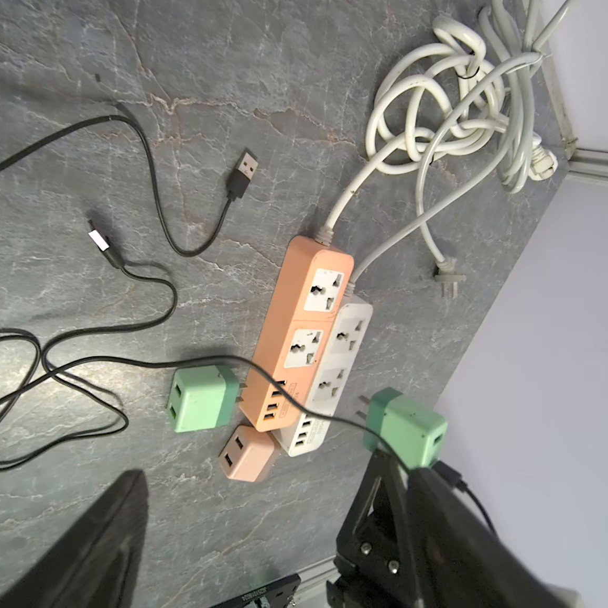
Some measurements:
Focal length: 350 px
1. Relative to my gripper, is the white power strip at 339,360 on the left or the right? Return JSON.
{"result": "right"}
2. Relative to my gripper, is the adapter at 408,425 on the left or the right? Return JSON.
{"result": "right"}
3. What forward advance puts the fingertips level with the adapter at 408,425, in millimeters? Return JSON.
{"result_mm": 108}
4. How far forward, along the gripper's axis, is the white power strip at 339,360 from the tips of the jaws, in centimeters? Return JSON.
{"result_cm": 20.8}
